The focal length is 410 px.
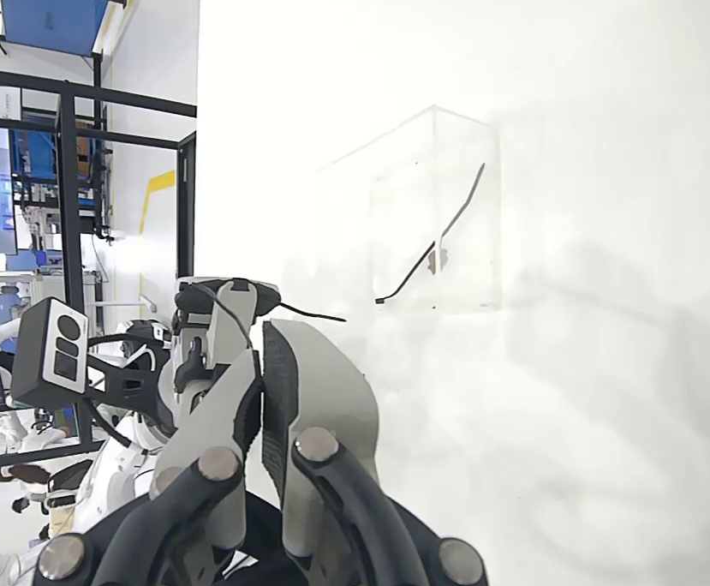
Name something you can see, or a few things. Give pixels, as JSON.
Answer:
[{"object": "clear box", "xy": [468, 124]}, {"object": "spare tie", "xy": [457, 215]}]

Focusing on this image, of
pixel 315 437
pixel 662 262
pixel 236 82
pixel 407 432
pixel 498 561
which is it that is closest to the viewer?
pixel 315 437

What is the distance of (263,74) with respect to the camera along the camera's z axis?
16.16 inches

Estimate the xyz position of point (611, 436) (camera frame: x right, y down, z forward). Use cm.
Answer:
(10.3, 5.9, 18.4)

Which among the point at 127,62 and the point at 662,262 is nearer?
the point at 662,262

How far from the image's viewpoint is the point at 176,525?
0.212ft

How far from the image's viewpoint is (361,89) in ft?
0.977

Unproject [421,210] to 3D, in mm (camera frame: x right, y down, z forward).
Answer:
(37, -46, 259)

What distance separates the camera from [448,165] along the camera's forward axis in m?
0.243

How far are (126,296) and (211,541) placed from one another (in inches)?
164.85

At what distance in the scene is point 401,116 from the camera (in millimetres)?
271

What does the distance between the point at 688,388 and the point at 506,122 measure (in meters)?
0.136

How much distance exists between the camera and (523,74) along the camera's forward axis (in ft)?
0.691

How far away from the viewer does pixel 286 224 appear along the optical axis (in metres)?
0.379

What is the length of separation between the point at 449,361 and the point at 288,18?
1.089 ft

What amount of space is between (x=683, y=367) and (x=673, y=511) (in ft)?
0.177

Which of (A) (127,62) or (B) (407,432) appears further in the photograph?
(A) (127,62)

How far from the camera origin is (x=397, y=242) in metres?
0.273
